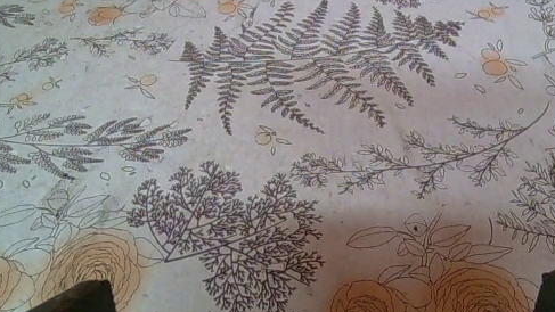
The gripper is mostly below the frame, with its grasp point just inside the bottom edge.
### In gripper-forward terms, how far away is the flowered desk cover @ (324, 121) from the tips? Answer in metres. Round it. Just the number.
0.12

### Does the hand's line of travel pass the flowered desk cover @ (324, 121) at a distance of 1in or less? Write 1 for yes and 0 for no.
1

